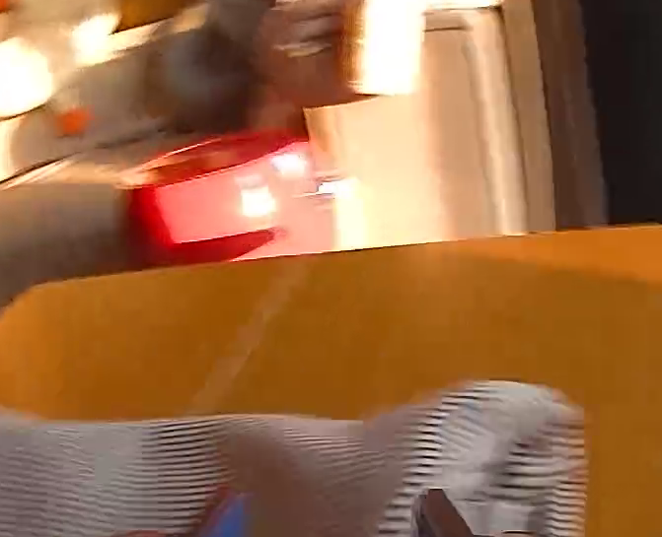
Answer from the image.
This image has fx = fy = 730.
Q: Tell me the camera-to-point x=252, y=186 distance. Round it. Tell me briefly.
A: Relative to the camera, point x=252, y=186 sits at a depth of 79cm.
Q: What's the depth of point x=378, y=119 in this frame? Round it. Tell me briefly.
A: Point x=378, y=119 sits 98cm from the camera.
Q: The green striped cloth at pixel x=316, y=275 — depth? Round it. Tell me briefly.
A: No green striped cloth in view, so I can't say.
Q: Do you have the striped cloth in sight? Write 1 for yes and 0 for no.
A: 1
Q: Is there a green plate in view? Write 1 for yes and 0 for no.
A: 0
